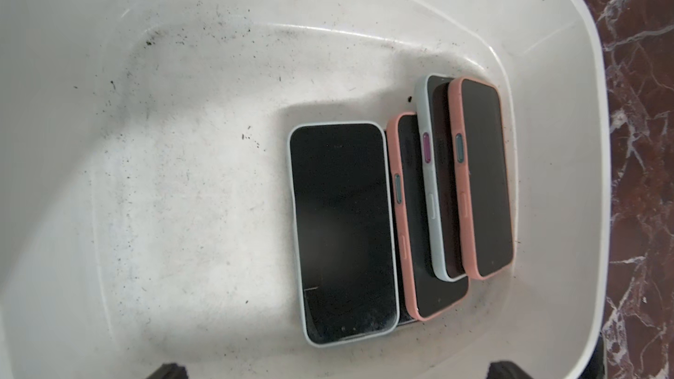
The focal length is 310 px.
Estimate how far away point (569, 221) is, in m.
0.243
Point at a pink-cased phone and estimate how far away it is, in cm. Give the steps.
Pixel: (475, 111)
Endpoints: (472, 78), (490, 275)
Apparent span = √((490 − 472)² + (275 − 78)²) = 198 px
Real span ≈ 14.5 cm
Distance = focal length × real span ÷ apparent span = 310 × 14.5 ÷ 198 = 22.7 cm
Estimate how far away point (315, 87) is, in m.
0.240
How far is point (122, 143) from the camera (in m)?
0.203
